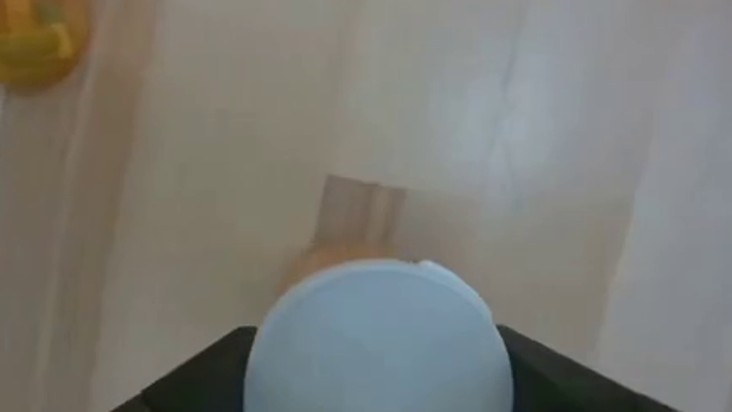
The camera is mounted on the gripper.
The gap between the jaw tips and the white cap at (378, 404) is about 2 cm.
